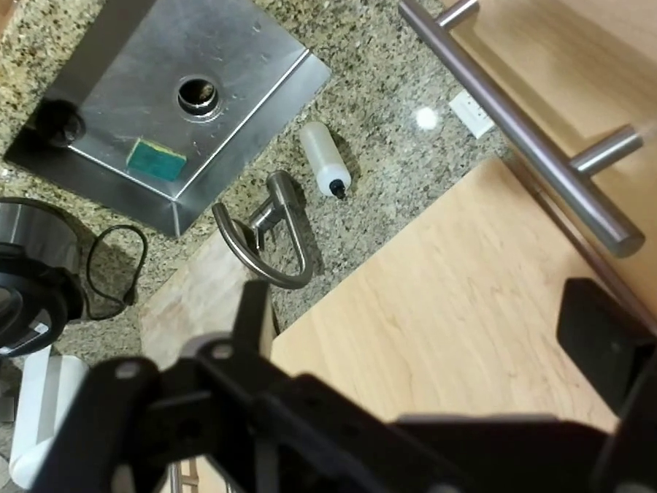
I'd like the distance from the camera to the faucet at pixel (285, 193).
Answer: 113.3 cm.
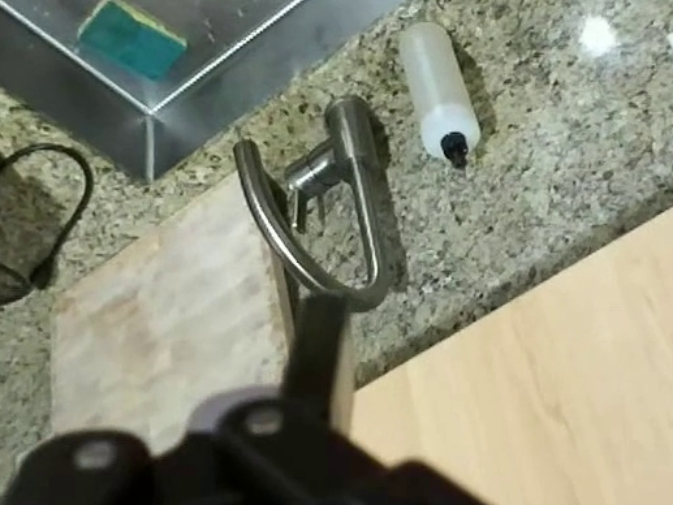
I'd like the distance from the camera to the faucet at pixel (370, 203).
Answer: 108.5 cm.
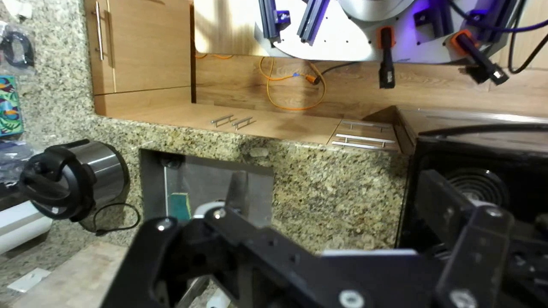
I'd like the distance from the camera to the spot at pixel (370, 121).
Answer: 170.4 cm.
